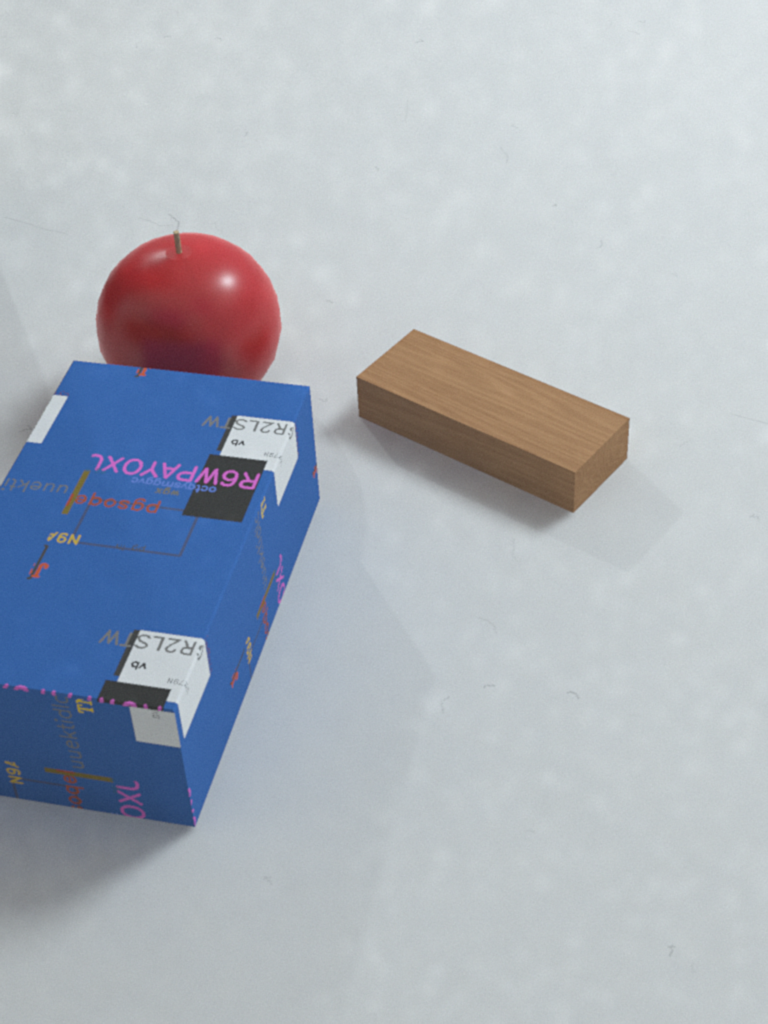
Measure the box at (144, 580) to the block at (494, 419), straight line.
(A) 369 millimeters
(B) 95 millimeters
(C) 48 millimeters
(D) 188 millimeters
D
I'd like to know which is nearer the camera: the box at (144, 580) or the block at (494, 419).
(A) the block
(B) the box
B
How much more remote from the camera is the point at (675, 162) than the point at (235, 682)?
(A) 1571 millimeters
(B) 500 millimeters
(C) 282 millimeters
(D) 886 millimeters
C
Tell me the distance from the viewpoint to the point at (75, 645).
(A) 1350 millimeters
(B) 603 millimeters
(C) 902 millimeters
B
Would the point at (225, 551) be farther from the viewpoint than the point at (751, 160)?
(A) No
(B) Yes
A
